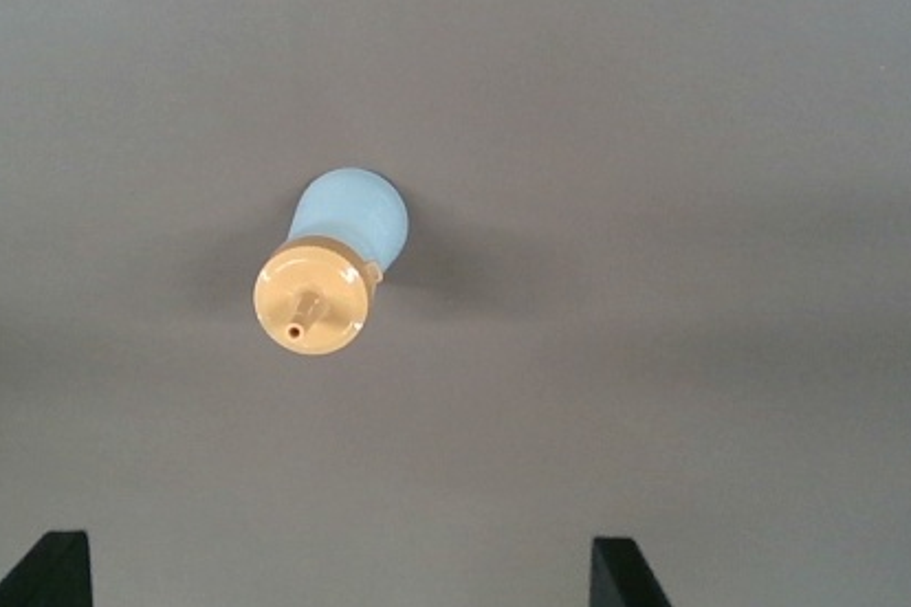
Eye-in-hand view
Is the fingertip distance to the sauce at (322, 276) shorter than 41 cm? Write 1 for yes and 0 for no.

1

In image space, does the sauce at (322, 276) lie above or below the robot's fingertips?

above

